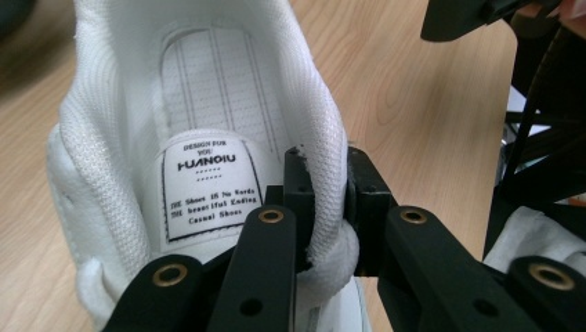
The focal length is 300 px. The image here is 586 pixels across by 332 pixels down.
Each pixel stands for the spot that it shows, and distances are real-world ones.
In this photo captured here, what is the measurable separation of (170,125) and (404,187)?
17.4cm

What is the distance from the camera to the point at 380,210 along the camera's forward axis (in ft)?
0.266

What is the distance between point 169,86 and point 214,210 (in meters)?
0.083

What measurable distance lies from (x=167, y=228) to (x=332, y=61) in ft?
0.647

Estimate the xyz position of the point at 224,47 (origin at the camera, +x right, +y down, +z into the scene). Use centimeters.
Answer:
(-3.7, -6.3, 16.0)

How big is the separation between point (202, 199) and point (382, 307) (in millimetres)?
147

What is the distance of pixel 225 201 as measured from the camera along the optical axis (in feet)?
0.356

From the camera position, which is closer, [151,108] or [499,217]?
[151,108]

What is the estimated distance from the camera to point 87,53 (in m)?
0.099

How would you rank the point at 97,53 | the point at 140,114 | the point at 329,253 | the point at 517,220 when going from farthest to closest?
the point at 517,220 > the point at 140,114 > the point at 97,53 > the point at 329,253

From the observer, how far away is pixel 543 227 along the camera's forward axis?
28.9 centimetres

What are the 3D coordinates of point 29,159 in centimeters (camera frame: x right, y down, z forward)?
(-13.2, -0.3, 14.9)

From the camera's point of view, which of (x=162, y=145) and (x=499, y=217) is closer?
(x=162, y=145)

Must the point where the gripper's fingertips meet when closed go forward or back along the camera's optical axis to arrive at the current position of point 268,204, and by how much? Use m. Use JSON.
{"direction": "back", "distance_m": 0.021}

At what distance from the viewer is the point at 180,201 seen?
108 millimetres

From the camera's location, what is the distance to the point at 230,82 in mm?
155

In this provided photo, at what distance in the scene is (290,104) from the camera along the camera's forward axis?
0.099m

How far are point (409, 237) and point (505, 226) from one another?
286 mm

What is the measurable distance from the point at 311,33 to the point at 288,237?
22.3cm

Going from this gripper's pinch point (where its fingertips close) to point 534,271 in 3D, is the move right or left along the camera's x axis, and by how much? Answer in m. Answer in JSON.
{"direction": "right", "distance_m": 0.037}

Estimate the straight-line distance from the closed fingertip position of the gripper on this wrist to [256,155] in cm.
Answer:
3.3

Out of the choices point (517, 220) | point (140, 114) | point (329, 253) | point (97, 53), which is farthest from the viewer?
point (517, 220)

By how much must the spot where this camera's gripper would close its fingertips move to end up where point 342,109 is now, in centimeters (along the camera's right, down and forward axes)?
(2.8, -4.6, 12.4)

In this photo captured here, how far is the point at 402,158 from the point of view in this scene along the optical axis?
24.4 centimetres

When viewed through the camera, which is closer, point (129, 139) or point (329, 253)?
point (329, 253)

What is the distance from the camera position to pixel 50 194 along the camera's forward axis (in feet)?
0.483

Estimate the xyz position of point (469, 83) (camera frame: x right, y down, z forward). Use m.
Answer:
(0.184, -0.086, 0.312)
